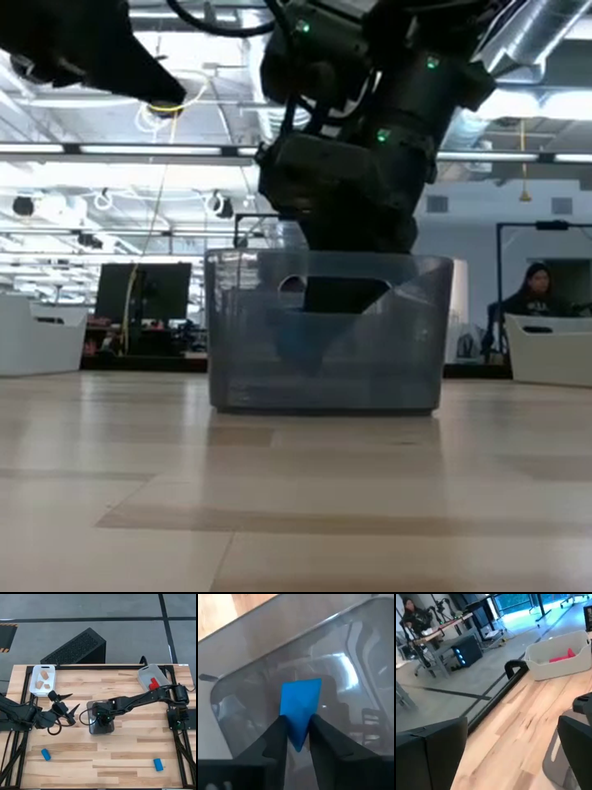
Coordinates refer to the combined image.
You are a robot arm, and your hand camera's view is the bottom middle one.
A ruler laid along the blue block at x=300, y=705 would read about 37 mm.
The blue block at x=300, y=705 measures 19 mm across.
